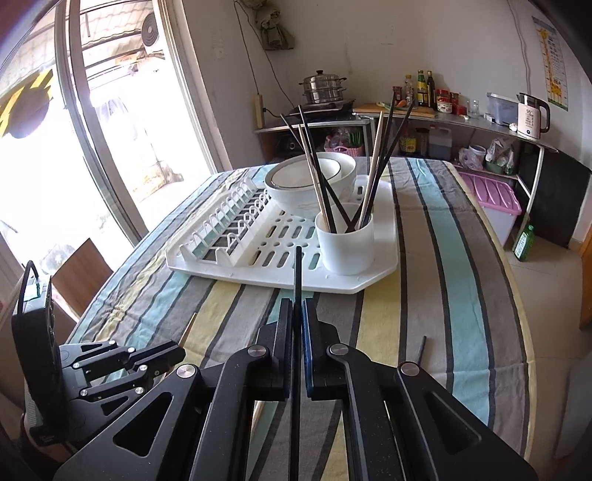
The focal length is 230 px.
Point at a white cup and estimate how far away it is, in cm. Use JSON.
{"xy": [346, 254], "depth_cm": 24.6}
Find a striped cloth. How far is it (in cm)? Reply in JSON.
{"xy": [453, 291], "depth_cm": 22.1}
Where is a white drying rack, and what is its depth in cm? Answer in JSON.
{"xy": [245, 241], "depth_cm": 35.7}
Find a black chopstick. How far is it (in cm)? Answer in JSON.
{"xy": [329, 189], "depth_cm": 27.5}
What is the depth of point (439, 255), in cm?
26.6
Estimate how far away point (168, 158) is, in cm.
269.6
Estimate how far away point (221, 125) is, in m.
1.12
